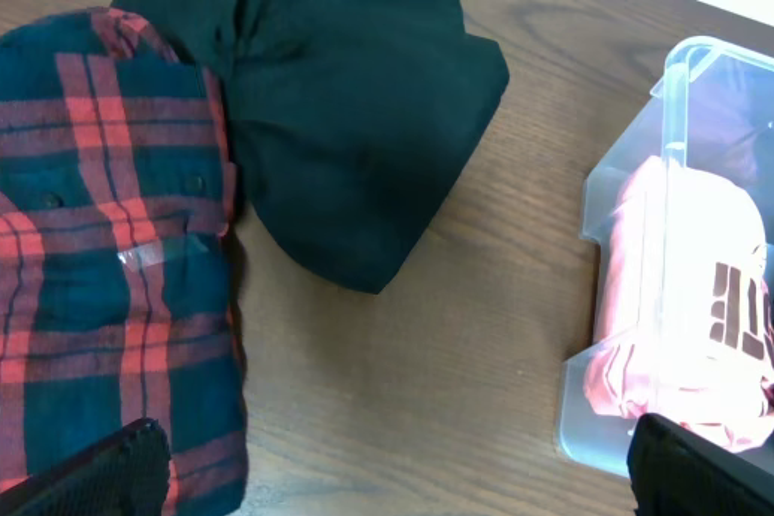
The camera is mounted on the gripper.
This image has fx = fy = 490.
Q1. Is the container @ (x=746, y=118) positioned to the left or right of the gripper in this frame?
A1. right

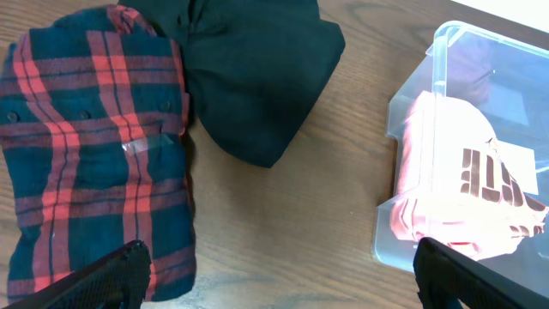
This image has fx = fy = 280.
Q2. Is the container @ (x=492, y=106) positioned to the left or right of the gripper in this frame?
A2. right

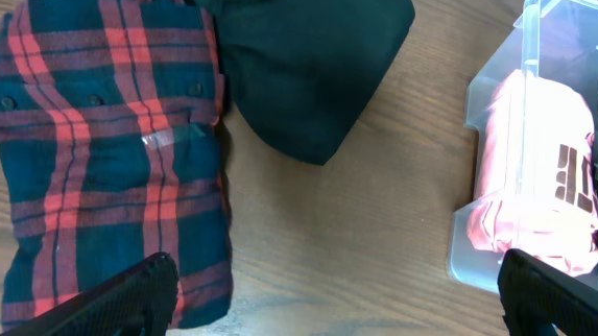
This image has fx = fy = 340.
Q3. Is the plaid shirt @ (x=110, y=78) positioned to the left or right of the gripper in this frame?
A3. left

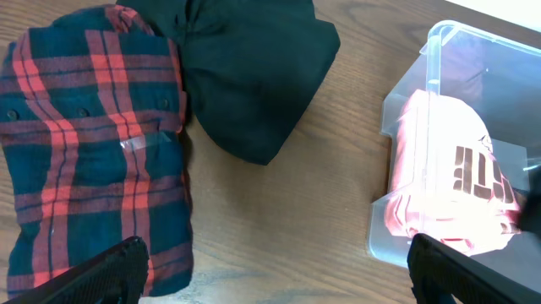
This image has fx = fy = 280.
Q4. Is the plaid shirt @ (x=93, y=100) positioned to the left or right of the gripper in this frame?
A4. left

